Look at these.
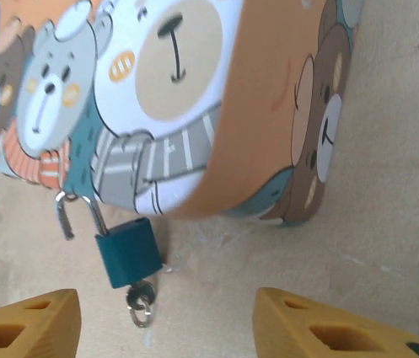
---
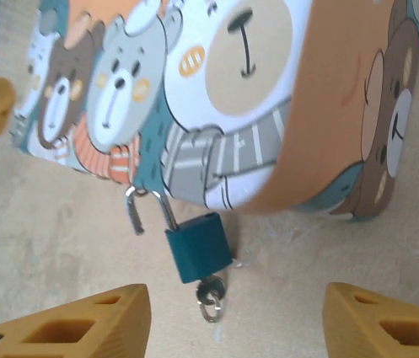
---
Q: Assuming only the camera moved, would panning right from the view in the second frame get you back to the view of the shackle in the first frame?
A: yes
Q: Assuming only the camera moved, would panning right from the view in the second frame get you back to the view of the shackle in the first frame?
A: yes
